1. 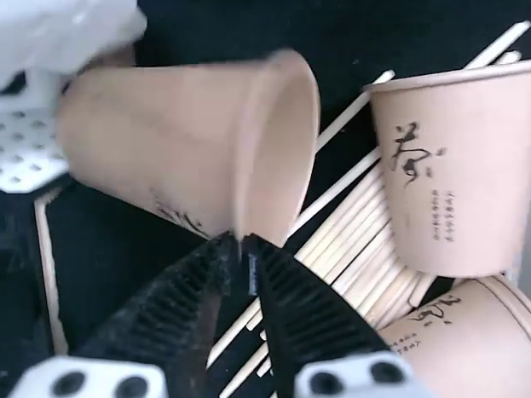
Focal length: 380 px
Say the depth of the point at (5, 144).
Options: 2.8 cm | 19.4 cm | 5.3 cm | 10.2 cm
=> 19.4 cm
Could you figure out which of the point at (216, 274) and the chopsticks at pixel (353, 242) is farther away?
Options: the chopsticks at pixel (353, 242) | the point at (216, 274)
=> the chopsticks at pixel (353, 242)
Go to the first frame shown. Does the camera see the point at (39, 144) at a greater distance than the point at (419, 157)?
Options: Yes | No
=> Yes
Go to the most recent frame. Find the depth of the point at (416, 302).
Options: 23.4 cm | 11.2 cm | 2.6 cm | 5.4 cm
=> 23.4 cm
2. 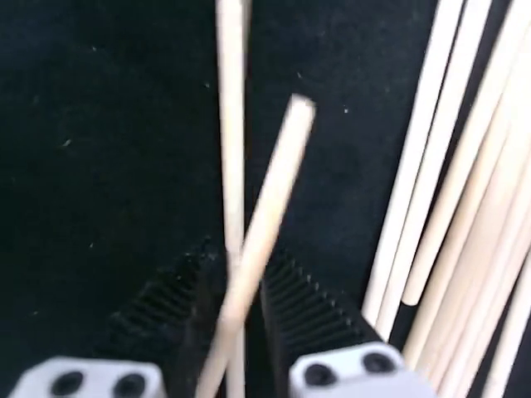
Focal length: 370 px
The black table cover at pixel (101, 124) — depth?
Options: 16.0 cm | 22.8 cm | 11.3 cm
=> 11.3 cm
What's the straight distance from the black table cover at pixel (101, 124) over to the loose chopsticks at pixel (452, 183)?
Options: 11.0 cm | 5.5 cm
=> 11.0 cm
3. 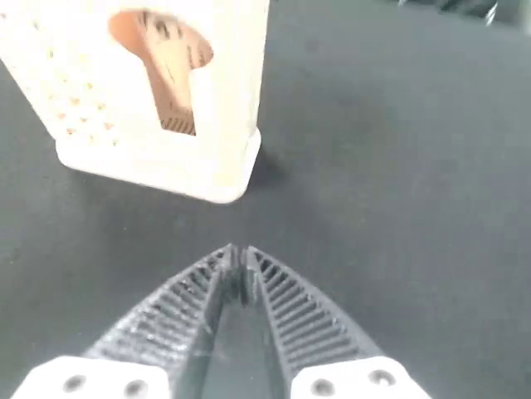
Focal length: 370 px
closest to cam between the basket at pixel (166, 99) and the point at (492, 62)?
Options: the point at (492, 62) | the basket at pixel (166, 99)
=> the basket at pixel (166, 99)
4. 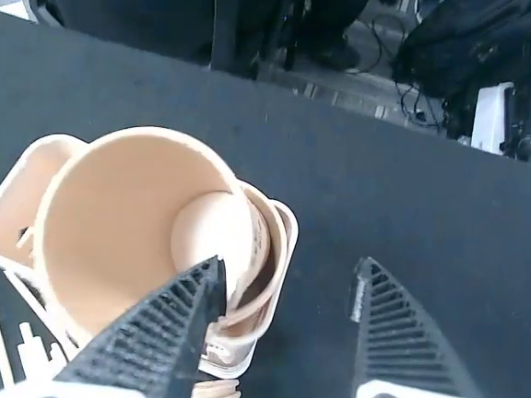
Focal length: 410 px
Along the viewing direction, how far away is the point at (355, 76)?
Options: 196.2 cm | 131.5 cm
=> 131.5 cm
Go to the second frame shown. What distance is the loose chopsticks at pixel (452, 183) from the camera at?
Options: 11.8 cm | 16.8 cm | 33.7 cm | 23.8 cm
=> 11.8 cm
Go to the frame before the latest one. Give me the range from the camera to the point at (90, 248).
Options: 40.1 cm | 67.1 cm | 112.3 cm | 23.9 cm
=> 23.9 cm
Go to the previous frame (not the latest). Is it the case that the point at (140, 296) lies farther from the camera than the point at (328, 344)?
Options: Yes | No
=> Yes
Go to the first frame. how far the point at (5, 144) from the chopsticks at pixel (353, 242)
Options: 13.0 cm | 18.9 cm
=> 18.9 cm
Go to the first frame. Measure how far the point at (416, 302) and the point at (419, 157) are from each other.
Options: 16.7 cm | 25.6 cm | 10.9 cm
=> 10.9 cm
